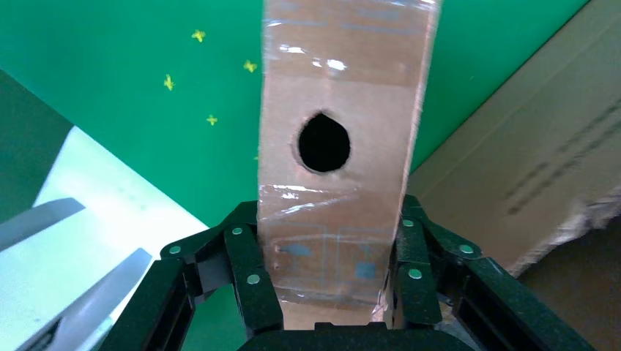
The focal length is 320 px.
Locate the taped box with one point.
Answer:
(344, 110)

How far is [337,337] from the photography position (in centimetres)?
7.2
